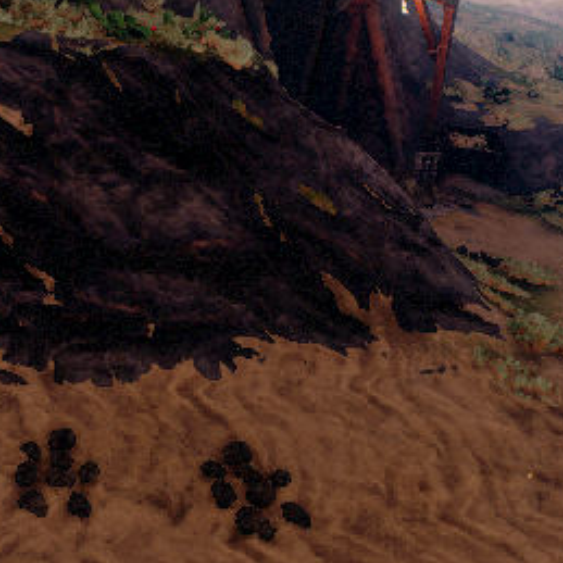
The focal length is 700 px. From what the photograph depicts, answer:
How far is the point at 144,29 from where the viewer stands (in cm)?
739

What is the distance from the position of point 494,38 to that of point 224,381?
3966 cm

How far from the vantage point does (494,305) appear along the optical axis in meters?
8.46

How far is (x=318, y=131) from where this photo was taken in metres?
8.33

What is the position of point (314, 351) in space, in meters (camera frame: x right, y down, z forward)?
(0.28, 0.56, 6.06)

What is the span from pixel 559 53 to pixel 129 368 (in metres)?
40.0

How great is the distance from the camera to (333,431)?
5.21 meters

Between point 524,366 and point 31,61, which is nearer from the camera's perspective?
point 31,61

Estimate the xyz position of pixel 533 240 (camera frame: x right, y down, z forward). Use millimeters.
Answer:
(4989, -893, 13763)

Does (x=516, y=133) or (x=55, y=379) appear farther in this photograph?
(x=516, y=133)

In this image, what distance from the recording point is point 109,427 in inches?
182

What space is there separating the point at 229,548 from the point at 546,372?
4283 millimetres

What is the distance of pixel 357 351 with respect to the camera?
623 cm

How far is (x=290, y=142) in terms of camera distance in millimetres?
7687

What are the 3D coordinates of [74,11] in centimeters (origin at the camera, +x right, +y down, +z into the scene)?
(-222, -292, 717)

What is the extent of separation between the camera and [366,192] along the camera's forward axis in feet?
26.0

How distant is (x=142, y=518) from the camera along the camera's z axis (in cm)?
404

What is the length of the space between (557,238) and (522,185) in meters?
2.75

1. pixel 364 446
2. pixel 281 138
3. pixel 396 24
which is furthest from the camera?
pixel 396 24

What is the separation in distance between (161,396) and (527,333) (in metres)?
4.14

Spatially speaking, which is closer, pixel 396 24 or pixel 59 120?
pixel 59 120

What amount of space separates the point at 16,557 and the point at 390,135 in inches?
601

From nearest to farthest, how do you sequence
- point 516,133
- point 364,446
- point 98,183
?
point 364,446 → point 98,183 → point 516,133
